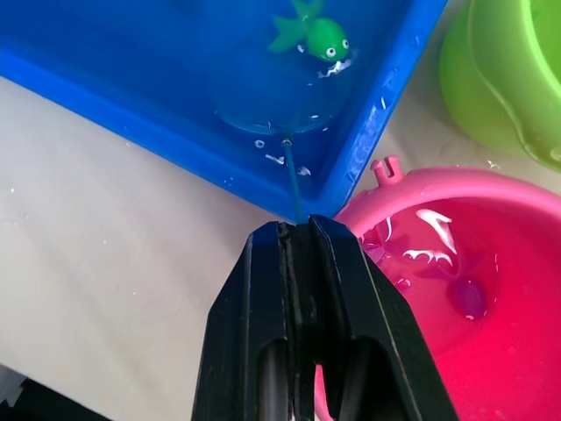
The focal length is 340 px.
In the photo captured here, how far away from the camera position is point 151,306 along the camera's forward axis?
193 mm

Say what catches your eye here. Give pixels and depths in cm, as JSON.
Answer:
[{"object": "small magenta fish", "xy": [466, 298], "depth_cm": 17.3}, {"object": "green fish", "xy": [319, 38], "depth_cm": 16.2}]

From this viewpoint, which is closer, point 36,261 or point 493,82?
point 493,82

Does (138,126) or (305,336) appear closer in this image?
(305,336)

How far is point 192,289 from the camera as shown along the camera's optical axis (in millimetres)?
189

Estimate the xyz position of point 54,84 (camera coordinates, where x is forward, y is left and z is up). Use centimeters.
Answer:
(14.8, 9.9, 5.4)

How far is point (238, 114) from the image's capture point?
171 mm

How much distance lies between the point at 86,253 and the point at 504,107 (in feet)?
0.69

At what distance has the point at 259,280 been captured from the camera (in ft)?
0.21

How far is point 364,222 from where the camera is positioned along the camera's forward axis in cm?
11.0

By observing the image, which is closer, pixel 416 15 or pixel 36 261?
pixel 416 15

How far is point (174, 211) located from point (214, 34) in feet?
0.30

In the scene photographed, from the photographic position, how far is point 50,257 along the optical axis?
194 mm

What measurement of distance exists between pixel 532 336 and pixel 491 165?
0.273 feet

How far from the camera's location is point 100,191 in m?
0.19

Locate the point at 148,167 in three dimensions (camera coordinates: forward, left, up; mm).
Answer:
(180, 69, 21)

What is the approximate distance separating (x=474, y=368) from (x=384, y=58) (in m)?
0.15

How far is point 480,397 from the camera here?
0.494 ft
